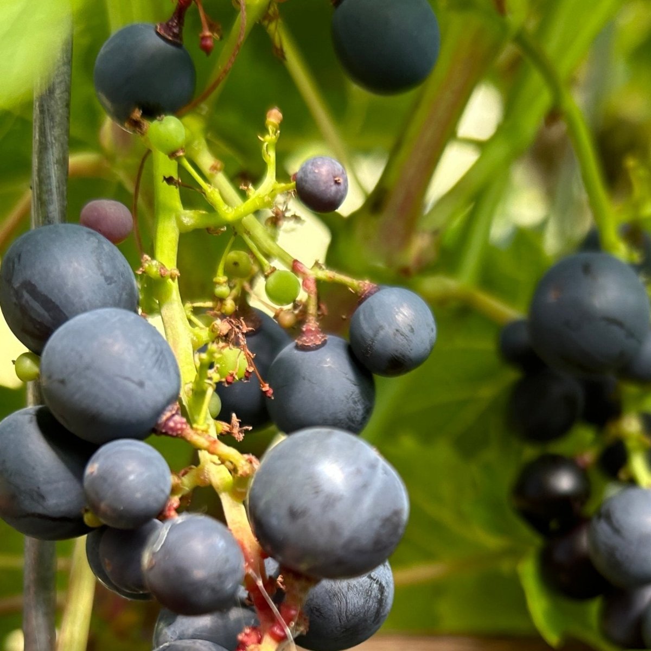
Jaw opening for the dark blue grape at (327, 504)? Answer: about 1.6 cm
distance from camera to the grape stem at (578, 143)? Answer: about 21.5 cm
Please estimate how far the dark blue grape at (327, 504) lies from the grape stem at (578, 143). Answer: about 10.9 cm
